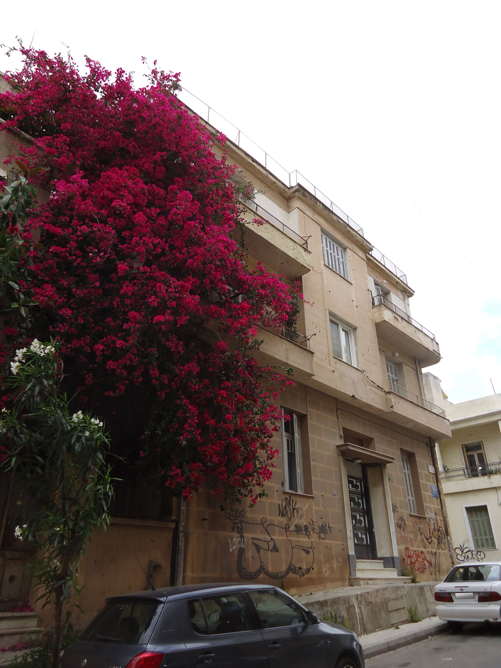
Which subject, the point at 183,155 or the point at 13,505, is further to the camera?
the point at 183,155

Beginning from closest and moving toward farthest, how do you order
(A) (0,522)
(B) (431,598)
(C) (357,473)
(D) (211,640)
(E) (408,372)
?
(D) (211,640) < (A) (0,522) < (B) (431,598) < (C) (357,473) < (E) (408,372)

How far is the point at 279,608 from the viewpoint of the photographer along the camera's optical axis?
5.12 meters

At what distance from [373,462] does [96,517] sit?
9.95 metres

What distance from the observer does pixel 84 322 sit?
6.95m

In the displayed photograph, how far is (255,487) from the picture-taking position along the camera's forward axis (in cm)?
970

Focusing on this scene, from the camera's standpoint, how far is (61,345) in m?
6.73

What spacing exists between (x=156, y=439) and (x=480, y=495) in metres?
19.3

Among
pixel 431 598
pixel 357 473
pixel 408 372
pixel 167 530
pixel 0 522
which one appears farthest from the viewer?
pixel 408 372

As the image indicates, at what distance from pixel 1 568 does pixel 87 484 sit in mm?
2619

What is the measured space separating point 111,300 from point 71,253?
0.98m

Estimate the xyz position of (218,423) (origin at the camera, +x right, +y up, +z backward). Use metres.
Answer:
(-0.51, -1.45, -7.77)

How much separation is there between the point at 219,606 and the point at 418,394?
14.5m

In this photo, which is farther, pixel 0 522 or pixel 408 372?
pixel 408 372

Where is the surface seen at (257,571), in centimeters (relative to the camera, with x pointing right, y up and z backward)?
(14, -458, -925)

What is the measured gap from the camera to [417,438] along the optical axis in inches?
648

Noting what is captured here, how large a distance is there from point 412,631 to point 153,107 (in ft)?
35.4

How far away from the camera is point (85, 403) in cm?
754

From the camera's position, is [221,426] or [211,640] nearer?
[211,640]

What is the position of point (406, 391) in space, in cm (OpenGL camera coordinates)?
(556, -206, -1714)

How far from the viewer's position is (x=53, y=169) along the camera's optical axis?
8.34m

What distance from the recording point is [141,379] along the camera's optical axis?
690 cm

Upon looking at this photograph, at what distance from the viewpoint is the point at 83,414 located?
19.9 feet
